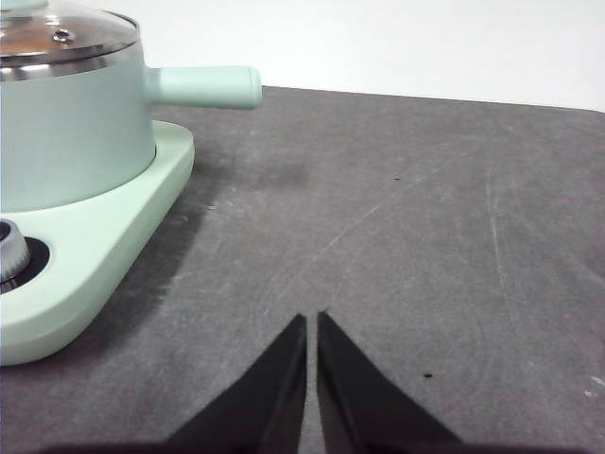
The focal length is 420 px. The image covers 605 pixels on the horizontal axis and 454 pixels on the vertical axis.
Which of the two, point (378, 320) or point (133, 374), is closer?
point (133, 374)

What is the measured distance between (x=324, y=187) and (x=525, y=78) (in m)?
0.435

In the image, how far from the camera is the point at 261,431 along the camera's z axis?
69mm

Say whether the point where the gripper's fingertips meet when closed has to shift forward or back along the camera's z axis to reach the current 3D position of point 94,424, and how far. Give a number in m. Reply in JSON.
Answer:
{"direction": "forward", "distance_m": 0.091}

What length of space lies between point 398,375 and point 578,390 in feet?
0.342

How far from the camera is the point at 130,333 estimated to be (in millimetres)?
263

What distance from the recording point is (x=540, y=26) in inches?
24.42

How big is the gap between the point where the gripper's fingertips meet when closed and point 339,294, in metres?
0.181

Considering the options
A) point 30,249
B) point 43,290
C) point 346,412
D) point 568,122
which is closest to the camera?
point 346,412

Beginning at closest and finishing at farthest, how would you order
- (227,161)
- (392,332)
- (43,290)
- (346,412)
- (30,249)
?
(346,412) < (43,290) < (30,249) < (392,332) < (227,161)

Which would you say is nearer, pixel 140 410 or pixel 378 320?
pixel 140 410

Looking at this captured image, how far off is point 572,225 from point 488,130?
230 mm

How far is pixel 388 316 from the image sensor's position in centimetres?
28.7

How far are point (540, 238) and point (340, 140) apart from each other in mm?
256

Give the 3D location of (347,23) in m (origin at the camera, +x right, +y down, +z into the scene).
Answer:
(0.056, -0.306, 0.648)

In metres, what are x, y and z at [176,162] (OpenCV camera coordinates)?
(-0.105, -0.050, 0.336)

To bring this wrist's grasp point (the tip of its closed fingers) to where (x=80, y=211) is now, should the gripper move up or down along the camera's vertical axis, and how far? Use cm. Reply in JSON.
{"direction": "up", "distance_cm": 3.9}

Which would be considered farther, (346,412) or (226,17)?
(226,17)

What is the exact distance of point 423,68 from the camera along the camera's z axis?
2.193 feet

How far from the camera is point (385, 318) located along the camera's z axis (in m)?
0.286

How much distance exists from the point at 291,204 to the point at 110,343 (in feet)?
0.650

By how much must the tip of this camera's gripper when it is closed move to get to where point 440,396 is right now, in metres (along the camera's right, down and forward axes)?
(0.072, 0.066, 0.116)

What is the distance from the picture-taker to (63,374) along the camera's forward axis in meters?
0.236

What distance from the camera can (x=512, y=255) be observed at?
35.1 cm

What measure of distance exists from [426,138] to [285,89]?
0.260m

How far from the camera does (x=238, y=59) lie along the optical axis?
0.687m

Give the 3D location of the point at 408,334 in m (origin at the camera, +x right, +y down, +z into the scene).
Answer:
(0.064, 0.070, 0.276)
